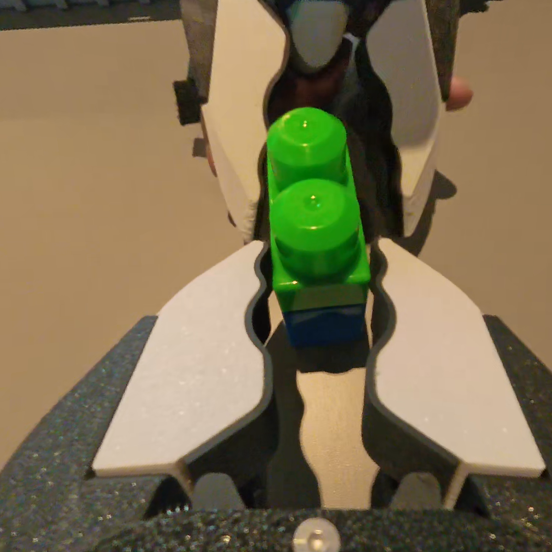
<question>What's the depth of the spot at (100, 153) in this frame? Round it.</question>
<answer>25 cm.</answer>
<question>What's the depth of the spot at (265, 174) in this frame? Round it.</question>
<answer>16 cm.</answer>
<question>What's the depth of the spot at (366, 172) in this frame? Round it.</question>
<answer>21 cm.</answer>
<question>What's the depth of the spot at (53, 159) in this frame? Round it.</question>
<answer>25 cm.</answer>
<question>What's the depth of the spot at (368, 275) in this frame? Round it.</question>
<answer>12 cm.</answer>
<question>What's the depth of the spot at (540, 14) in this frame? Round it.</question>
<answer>27 cm.</answer>
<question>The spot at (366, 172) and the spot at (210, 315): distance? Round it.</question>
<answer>15 cm.</answer>
